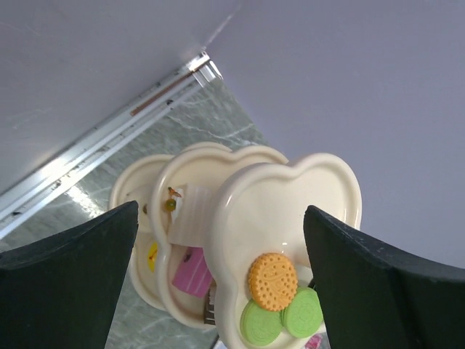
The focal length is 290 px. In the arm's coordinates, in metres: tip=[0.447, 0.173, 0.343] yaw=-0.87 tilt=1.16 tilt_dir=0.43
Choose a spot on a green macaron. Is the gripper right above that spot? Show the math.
Green macaron: pixel (260, 323)
Where the gripper would land: (115, 225)
Error right in the image ≈ 0.086 m
Error up in the image ≈ -0.088 m
Image right, in the arm's axes = (cos(yaw), sin(yaw)) = (cos(-0.87), sin(-0.87)) = (0.645, -0.764)
Image up, in the arm's axes = (-sin(yaw), cos(yaw)) = (0.764, 0.645)
Move = error right × image right + error up × image up = 0.086 × (0.645, -0.764) + (-0.088) × (0.764, 0.645) = (-0.012, -0.122) m
Goal = tip + move = (0.447, 0.173) + (-0.012, -0.122) = (0.435, 0.051) m
Length of the move = √((-0.012)² + (-0.122)²) = 0.123 m
Lined up (within 0.02 m)? 0.123 ≥ 0.02, so no
